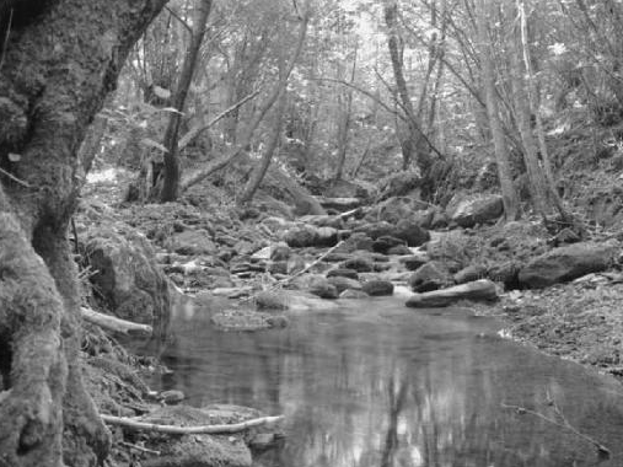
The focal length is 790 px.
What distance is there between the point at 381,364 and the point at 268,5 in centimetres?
1772

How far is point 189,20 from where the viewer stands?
80.9ft

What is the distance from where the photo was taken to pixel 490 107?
1764cm

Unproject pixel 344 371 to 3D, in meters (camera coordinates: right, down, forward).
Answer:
(0.33, 1.39, 7.88)

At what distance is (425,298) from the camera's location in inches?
484

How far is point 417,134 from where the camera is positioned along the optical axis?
2453 cm

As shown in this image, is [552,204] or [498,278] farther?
[552,204]

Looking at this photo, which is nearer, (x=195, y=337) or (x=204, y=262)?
(x=195, y=337)

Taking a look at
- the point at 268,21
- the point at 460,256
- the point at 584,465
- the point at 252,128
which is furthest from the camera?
the point at 268,21

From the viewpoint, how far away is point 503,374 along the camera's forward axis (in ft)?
25.5

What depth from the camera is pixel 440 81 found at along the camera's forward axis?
27088 mm

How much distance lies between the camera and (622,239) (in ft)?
40.9

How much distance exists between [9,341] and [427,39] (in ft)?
78.8

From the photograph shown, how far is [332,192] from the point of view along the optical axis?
31.4 m

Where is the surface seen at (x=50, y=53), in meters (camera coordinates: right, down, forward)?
(-1.18, -0.82, 3.53)

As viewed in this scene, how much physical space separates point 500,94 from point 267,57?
36.8 feet

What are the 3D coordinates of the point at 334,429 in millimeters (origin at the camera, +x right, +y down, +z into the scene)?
(176, 1483, 5948)

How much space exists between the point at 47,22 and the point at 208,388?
164 inches

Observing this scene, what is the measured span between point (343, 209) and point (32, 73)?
23331 mm

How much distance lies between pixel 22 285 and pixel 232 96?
1003 inches

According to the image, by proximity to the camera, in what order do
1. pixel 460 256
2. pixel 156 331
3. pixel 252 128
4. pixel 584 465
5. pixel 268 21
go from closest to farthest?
1. pixel 584 465
2. pixel 156 331
3. pixel 460 256
4. pixel 252 128
5. pixel 268 21

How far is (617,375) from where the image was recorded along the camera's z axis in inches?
299

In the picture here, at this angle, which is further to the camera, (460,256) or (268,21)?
(268,21)
